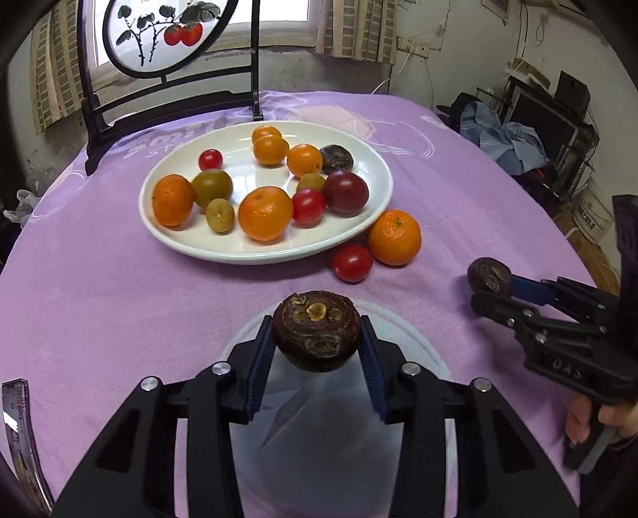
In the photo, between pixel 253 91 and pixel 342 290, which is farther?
pixel 253 91

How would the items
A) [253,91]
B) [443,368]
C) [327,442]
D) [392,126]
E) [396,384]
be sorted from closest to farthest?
[396,384] < [327,442] < [443,368] < [253,91] < [392,126]

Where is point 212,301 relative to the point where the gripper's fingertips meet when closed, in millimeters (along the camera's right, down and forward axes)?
(-74, -7, 34)

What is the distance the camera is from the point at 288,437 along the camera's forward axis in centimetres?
11.3

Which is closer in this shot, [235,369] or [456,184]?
[235,369]

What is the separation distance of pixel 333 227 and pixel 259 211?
67mm

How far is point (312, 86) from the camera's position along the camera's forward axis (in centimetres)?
89.0

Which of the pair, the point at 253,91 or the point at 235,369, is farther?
the point at 253,91

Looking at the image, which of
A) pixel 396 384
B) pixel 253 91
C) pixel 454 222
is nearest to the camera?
pixel 396 384

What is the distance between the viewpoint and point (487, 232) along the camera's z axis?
23.3cm

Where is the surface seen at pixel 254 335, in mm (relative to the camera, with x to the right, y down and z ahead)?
(-40, 48, 153)

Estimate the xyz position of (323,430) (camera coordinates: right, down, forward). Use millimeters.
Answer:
(5, 97, 117)

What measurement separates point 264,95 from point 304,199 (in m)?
0.454

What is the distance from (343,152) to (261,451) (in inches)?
11.23

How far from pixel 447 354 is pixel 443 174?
0.258 meters

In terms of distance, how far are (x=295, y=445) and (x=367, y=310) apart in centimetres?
10.3

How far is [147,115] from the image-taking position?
32.3 cm

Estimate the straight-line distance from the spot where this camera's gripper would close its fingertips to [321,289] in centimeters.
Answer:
5.0

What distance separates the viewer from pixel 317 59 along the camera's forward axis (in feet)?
2.573

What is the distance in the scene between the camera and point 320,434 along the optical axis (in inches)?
4.57

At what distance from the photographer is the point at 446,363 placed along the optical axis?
0.474 feet

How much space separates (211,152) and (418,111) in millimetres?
502

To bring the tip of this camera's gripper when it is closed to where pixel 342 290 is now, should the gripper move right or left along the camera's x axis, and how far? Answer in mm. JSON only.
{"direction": "right", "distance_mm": 20}

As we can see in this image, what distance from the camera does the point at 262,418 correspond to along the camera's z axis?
11.9cm

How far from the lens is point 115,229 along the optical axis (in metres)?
0.200

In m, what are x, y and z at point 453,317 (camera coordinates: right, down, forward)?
(0.109, 0.044, 0.168)

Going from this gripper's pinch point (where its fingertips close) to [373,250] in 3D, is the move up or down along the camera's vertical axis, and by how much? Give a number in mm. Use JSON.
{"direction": "up", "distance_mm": 45}
